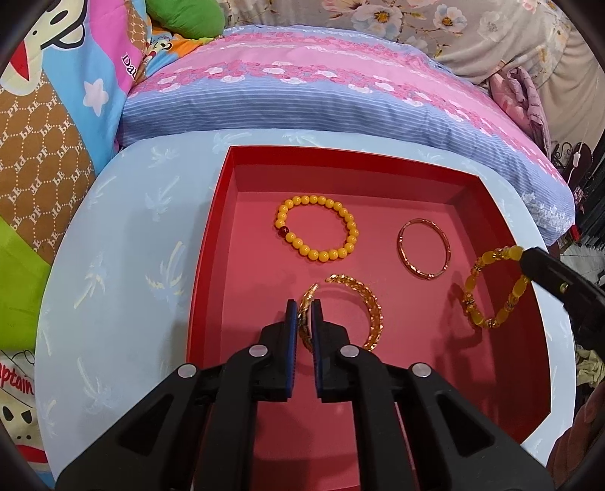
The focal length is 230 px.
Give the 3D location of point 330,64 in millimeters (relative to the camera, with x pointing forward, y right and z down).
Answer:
(360, 56, -362)

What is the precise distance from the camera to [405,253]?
7.09 inches

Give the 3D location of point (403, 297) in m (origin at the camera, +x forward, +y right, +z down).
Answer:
(0.159, 0.075, 0.039)

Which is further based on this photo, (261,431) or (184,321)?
(184,321)

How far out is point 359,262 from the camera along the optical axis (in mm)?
171

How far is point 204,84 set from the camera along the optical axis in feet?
0.86

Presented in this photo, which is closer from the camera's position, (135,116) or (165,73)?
(135,116)

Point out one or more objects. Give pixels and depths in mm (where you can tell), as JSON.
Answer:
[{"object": "open gold bangle", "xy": [373, 314]}, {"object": "thin gold bangle", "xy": [424, 249]}, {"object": "red tray", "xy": [212, 272], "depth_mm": 125}, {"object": "yellow bead bracelet", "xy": [492, 291]}, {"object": "table", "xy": [125, 264], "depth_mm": 151}, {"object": "orange bead bracelet", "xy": [318, 227]}]

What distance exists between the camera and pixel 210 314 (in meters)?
0.12

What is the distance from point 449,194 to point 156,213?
0.956 ft

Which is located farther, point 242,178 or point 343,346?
point 242,178

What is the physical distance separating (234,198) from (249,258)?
53 millimetres

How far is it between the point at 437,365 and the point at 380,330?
57 mm

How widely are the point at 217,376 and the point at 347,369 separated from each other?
47mm

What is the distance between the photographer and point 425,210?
20.9 centimetres

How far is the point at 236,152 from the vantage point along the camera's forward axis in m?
0.16

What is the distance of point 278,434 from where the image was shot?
104mm

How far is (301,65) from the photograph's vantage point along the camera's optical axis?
333mm
